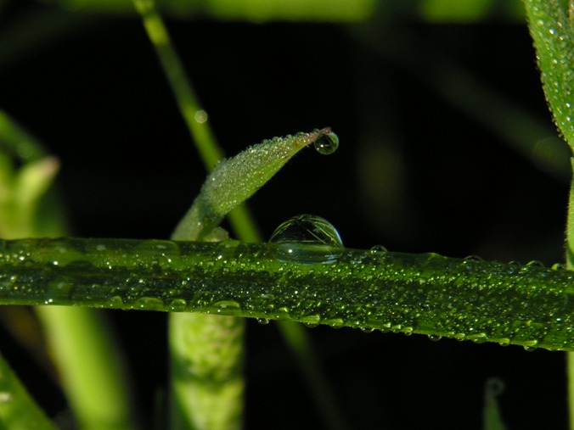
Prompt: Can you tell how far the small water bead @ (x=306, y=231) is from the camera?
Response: I'd say 0.067 m.

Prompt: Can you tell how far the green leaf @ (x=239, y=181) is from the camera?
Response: I'd say 0.061 m.

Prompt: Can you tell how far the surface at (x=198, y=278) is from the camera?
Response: I'd say 0.061 m.

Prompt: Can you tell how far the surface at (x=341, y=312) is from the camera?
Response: I'd say 0.061 m.

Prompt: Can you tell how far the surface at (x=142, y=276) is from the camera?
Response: I'd say 0.061 m.

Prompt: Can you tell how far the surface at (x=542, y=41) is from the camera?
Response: I'd say 0.062 m.

